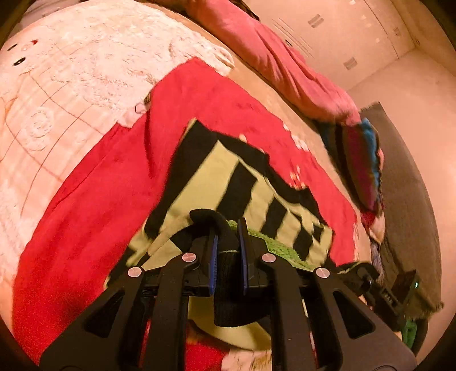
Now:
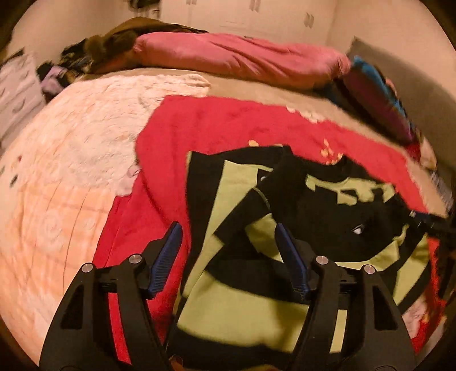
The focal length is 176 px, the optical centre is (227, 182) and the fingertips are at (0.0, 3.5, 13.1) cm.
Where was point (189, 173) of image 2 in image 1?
[187, 136]
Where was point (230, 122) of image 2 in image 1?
[234, 110]
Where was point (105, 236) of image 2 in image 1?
[92, 155]
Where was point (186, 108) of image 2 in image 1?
[205, 78]
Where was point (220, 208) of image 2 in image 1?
[200, 176]
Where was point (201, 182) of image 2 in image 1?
[193, 148]
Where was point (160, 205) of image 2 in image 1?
[152, 149]
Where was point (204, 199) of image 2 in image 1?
[190, 163]
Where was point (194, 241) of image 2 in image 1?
[169, 192]
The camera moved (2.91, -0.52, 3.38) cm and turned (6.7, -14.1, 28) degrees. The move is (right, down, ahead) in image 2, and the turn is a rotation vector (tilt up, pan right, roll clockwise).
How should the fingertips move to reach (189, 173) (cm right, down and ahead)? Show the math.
Same point in image 1: (187, 136)
Lens distortion: too large to triangulate
Depth by eye ~ 19.9 cm
Right of the camera = (x - centre x) * depth / focal length = (189 - 227) * 19.9 / 176 = -4.3 cm
Down from the camera = (y - centre y) * depth / focal length = (173 - 182) * 19.9 / 176 = -1.0 cm
Offset = (right, down, depth) - fingertips = (-4.3, -1.0, 19.9) - (0.0, 3.5, 13.1) = (-4.3, -4.5, 6.8) cm
Between the fingers? no
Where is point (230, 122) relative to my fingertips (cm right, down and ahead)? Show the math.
Same point in image 1: (234, 110)
Lens distortion: too large to triangulate
Depth by eye ~ 30.7 cm
Right of the camera ~ 0.4 cm
Down from the camera ~ -10.9 cm
Offset = (right, down, depth) - fingertips = (0.4, -10.9, 30.7) - (0.0, 3.5, 13.1) = (0.4, -14.4, 17.6) cm
Between the fingers? no
